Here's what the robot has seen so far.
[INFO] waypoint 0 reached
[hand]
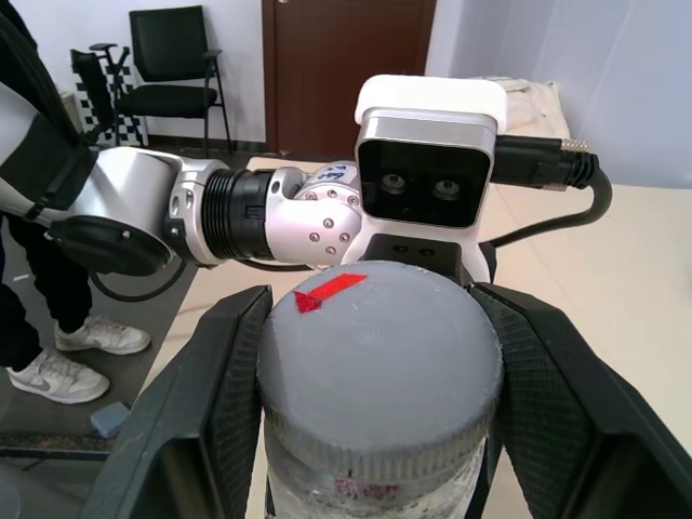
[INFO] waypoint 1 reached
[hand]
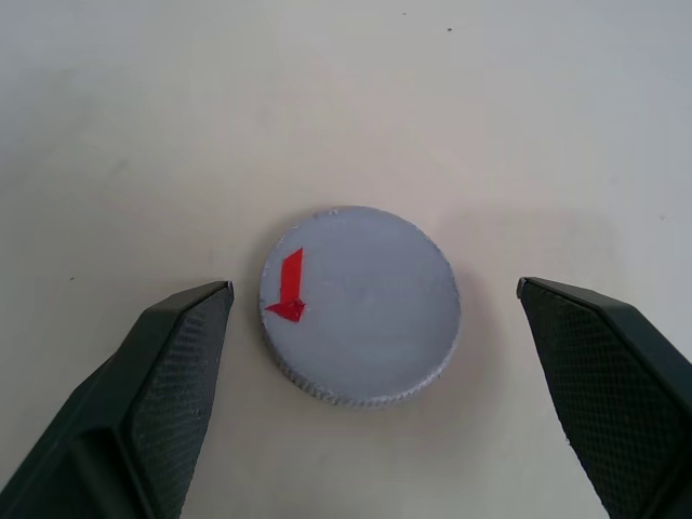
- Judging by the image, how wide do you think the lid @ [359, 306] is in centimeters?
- Side to side, the width of the lid @ [359, 306] is about 4.5cm.
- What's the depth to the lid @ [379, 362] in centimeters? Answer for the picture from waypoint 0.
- Relative to the camera, the lid @ [379, 362] sits at a depth of 7.6cm.
